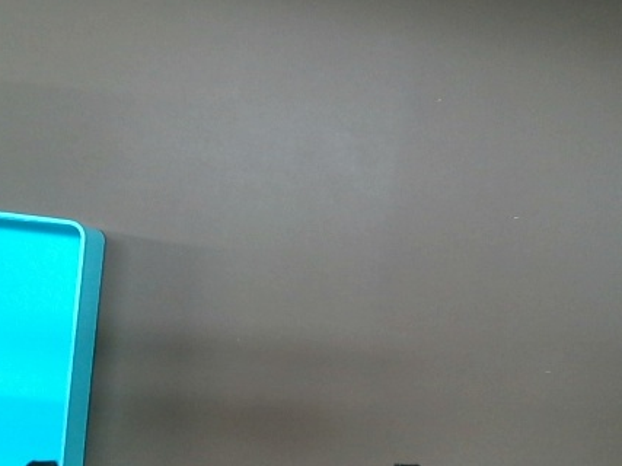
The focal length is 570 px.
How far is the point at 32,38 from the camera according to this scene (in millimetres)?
584

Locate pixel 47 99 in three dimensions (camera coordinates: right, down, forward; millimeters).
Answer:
(-281, -142, 586)

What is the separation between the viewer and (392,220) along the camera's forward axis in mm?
620

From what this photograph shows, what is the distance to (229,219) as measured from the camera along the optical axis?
0.604 meters

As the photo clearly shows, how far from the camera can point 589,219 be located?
25.18 inches

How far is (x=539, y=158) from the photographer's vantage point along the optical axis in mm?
634

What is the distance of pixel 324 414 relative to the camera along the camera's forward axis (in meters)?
0.614

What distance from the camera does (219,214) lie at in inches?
23.76

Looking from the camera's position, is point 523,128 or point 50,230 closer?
point 50,230

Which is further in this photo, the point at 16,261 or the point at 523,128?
the point at 523,128

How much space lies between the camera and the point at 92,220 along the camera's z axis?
0.591 meters

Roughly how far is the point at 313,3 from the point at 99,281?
37.3 cm

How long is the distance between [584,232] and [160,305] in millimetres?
468

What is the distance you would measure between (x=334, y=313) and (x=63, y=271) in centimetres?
29.7

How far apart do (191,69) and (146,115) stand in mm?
69

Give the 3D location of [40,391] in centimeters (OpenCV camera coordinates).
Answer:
(-29.5, 17.2, 58.3)

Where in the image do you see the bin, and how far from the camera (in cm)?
(86, 345), 55.1 cm
